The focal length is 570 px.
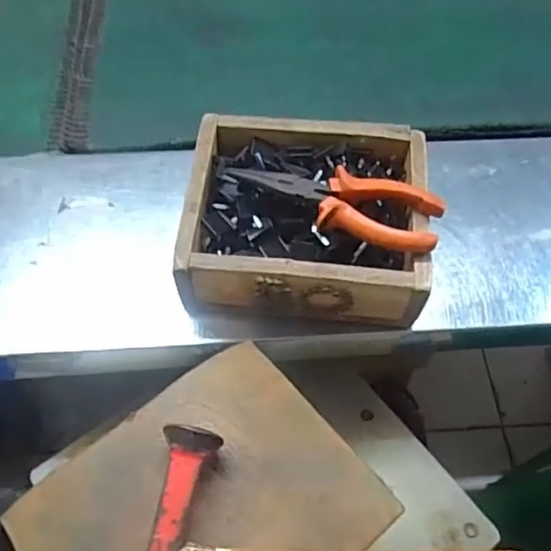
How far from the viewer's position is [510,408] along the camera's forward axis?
1.23m

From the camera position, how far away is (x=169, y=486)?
12.39 inches

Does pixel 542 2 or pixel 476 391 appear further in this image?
pixel 476 391

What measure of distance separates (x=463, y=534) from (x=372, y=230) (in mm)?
272

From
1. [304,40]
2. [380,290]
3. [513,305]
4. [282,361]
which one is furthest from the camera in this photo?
[304,40]

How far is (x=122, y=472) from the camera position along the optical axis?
13.37 inches

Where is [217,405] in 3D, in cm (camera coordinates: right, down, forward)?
(-3.7, 8.4, 36.6)

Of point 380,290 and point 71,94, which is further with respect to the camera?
point 71,94

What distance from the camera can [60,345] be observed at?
43.4 cm

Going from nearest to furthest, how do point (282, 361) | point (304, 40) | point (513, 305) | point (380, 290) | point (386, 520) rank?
point (386, 520), point (380, 290), point (513, 305), point (282, 361), point (304, 40)

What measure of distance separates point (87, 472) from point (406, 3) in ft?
2.04

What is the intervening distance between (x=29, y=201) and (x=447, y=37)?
483 mm

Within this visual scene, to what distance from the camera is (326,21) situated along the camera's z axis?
0.66m

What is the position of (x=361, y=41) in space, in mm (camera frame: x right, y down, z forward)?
(97, -264, 641)

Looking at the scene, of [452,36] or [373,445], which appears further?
[452,36]

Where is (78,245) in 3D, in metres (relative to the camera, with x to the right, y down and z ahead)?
(-0.163, -0.025, 0.470)

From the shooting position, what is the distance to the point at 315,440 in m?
0.35

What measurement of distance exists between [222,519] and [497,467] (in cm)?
103.3

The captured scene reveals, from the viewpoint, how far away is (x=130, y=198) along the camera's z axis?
49.2 cm

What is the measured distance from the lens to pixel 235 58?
2.061 ft

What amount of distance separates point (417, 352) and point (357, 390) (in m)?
0.78

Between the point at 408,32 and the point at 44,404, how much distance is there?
0.88 meters

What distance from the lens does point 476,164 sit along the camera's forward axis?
522 mm
